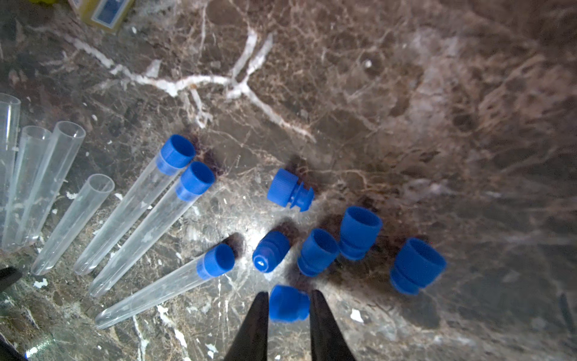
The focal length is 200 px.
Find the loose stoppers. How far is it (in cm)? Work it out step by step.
Location: (316, 251)
Edges: (303, 274), (331, 234)
Apparent size = √((331 − 303)² + (274 − 234)²) = 49 px
True size ≈ 2.3 cm
Distance = focal length × true size ÷ apparent size = 200 × 2.3 ÷ 49 = 9.4 cm
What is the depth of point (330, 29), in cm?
8.7
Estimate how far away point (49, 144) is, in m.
0.154
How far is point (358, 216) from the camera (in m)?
0.088
